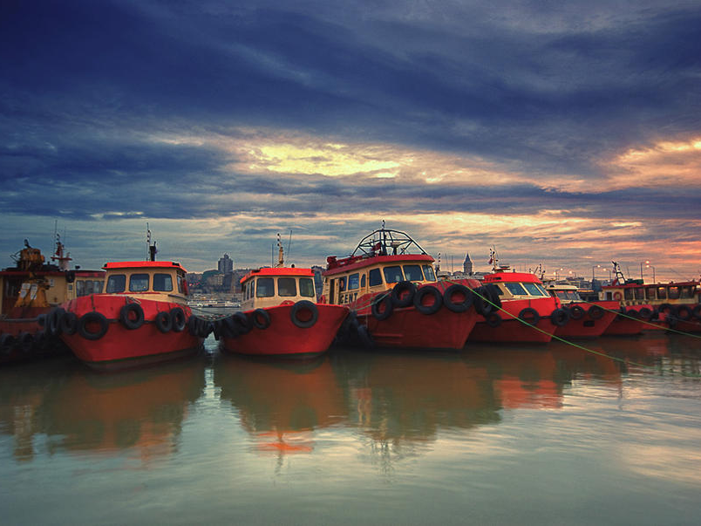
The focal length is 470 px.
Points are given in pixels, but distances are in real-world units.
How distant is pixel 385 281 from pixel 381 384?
6.97m

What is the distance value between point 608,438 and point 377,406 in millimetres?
3416

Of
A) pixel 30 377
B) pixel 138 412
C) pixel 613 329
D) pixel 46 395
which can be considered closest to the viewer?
pixel 138 412

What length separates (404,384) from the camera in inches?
390

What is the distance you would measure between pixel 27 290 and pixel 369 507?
15957 mm

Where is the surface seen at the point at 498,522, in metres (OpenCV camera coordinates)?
(1.17, 2.06, 3.71)

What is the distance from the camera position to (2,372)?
38.1ft

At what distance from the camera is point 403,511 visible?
153 inches

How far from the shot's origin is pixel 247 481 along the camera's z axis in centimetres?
452

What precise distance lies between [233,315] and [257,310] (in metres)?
1.28

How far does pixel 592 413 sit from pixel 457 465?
11.6 ft

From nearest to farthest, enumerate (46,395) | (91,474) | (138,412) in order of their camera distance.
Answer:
1. (91,474)
2. (138,412)
3. (46,395)

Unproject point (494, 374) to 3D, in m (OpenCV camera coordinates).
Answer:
(3.48, 2.70, 11.33)

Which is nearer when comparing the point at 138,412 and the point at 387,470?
the point at 387,470

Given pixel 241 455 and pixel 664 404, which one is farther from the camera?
pixel 664 404

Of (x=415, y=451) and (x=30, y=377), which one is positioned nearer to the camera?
(x=415, y=451)

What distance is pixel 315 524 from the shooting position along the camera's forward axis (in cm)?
367

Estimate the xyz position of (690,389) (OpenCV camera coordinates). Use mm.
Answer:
(6715, 2500, 9360)

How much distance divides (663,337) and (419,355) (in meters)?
14.7

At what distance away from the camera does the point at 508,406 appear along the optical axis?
7.83 meters

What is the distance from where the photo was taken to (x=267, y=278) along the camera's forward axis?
15.1 m

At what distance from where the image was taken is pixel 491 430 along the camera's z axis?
249 inches

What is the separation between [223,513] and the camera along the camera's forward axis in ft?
12.6
